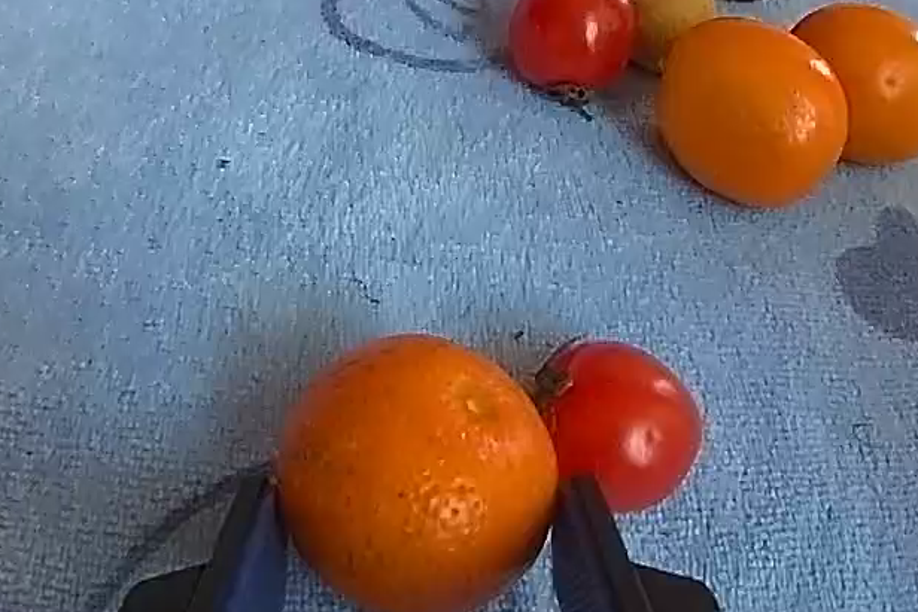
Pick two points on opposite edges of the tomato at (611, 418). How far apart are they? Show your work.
Physical size ~ 2.8 cm
Endpoints: (539, 372), (690, 470)
Size in pixels = sqrt((690 - 539)**2 + (470 - 372)**2) = 180 px
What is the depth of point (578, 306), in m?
0.17
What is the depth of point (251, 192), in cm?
17.0
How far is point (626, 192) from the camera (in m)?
0.18
